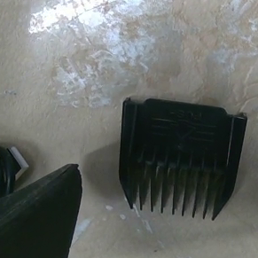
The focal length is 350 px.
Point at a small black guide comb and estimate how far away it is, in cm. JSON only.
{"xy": [182, 157], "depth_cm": 14.5}
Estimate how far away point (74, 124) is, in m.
0.151
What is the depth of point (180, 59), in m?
0.139
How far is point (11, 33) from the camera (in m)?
0.140
